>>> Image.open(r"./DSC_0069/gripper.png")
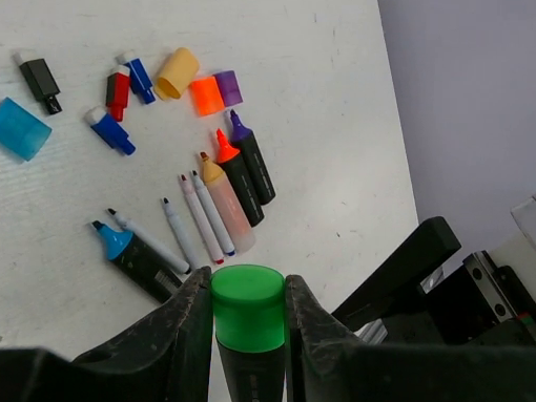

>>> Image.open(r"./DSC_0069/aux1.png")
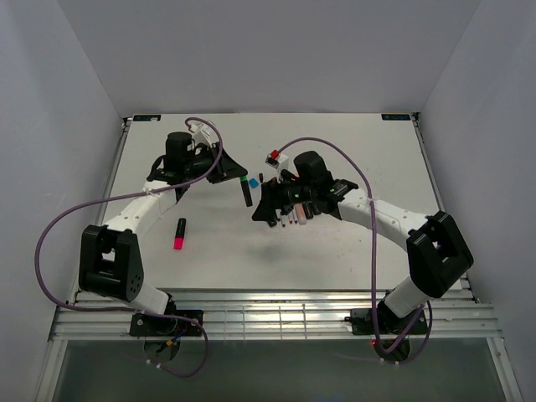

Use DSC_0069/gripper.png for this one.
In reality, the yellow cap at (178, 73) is 2.6 cm wide.
